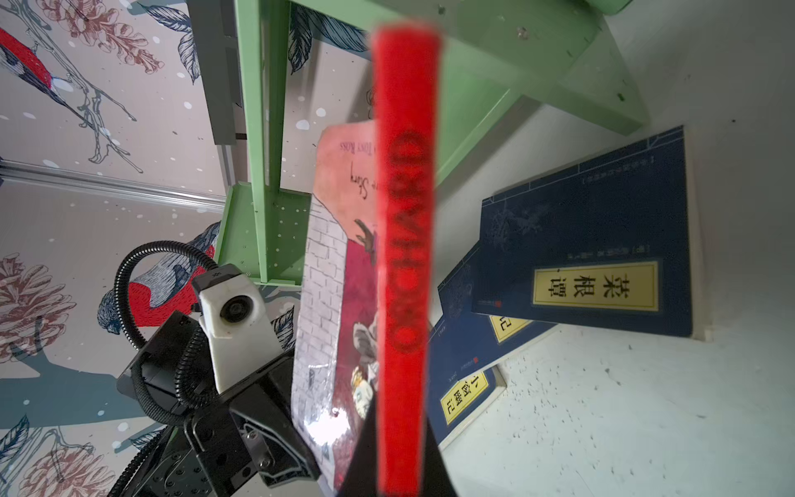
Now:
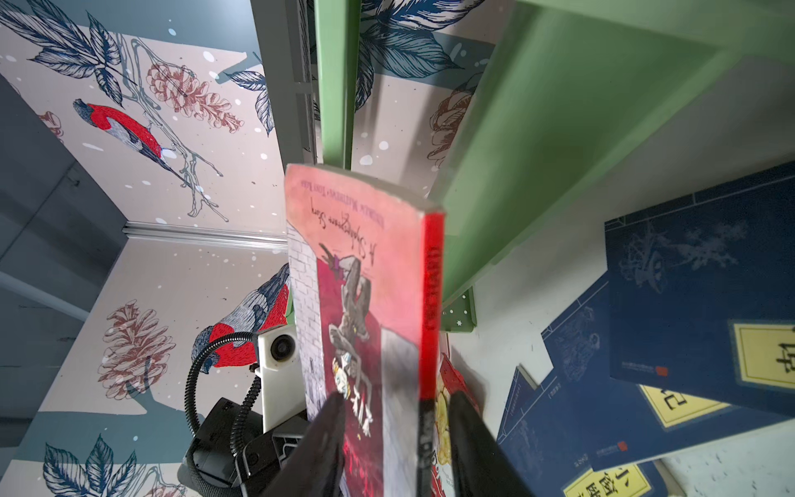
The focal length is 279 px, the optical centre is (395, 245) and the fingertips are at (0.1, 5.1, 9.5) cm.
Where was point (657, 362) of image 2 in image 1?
[496, 298]
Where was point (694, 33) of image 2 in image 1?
[490, 74]
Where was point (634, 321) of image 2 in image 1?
[489, 271]
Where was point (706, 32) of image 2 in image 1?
[498, 75]
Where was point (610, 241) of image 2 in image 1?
[483, 214]
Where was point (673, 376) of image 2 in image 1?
[503, 306]
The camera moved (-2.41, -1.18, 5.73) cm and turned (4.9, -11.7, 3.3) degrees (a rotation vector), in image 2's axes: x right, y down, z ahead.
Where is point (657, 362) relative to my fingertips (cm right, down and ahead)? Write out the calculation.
Match in image 1: (496, 298)
Lens distortion: small
Without the rotation = (496, 298) rotated by (-4.9, 11.7, -3.3) degrees = (574, 322)
Shift in x = 574 - 657 = -83 px
Pixels from centre = 574 - 395 = 179 px
Depth = (focal length * move right - pixels from centre * move ahead) / shift = (279 * (-2.41) - 179 * 5.73) / (-83) = (-672.39 - 1025.67) / (-83) = -1698.06 / (-83) = 20.5 cm
Right of the camera ~ 19.3 cm
Down from the camera ~ 8.0 cm
From the fingertips = (right, down, depth) - fingertips = (19.3, 8.0, 20.5) - (0.1, 5.1, 9.5) = (19.2, 2.9, 11.0) cm
Between the fingers? no
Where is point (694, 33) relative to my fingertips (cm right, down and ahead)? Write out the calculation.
Match in image 1: (490, 74)
Lens distortion: small
Without the rotation = (490, 74) rotated by (-4.9, 11.7, -3.3) degrees = (542, 85)
Shift in x = 542 - 694 = -152 px
Pixels from centre = 542 - 395 = 147 px
Depth = (focal length * move right - pixels from centre * move ahead) / shift = (279 * (-2.41) - 147 * 5.73) / (-152) = (-672.39 - 842.31) / (-152) = -1514.7 / (-152) = 10.0 cm
Right of the camera ~ 10.8 cm
Down from the camera ~ -7.2 cm
From the fingertips = (right, down, depth) - fingertips = (10.8, -7.2, 10.0) - (0.1, 5.1, 9.5) = (10.7, -12.3, 0.5) cm
Between the fingers? no
